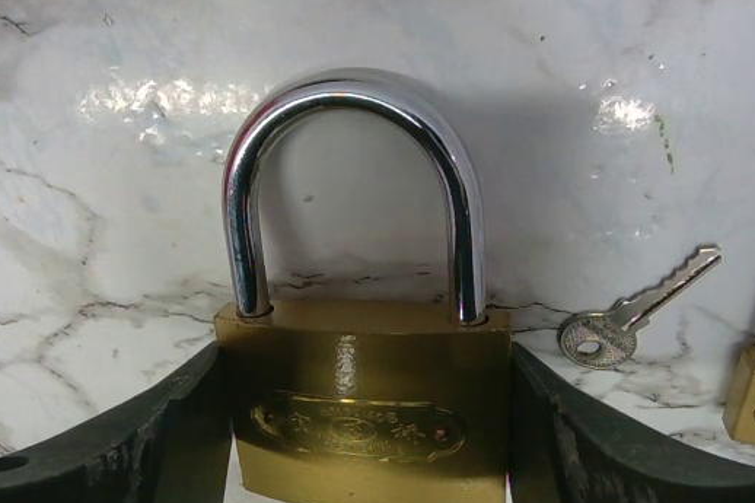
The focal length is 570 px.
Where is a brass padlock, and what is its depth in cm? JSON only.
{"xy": [369, 408], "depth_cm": 12.4}
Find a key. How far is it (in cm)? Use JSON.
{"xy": [599, 341], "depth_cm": 14.5}
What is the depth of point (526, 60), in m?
0.107
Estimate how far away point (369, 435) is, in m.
0.127
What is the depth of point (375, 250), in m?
0.136
